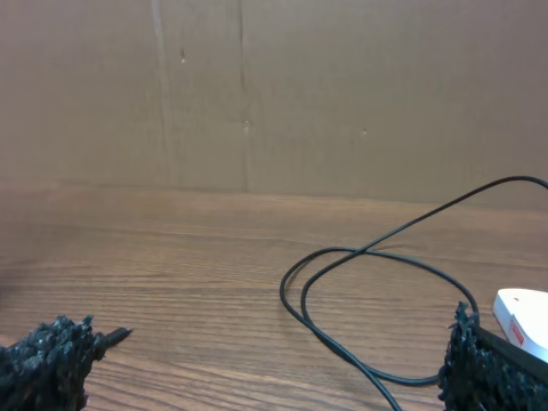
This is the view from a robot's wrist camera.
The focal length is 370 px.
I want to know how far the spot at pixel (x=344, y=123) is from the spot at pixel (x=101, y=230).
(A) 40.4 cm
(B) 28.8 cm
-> (A)
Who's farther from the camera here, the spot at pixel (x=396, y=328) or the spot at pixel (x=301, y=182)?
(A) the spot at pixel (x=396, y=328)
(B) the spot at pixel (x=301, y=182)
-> (B)
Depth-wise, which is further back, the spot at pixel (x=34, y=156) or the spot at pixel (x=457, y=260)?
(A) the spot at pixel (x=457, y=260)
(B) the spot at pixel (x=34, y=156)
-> (B)
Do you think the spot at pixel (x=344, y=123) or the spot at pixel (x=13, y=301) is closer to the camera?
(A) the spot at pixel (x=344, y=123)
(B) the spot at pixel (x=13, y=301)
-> (B)
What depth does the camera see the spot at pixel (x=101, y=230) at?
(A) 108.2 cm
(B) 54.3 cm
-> (B)
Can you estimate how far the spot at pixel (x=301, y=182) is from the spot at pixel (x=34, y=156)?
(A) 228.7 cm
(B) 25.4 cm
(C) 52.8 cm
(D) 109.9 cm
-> (C)
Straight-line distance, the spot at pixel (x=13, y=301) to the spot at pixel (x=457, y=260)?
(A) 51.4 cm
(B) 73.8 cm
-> (A)
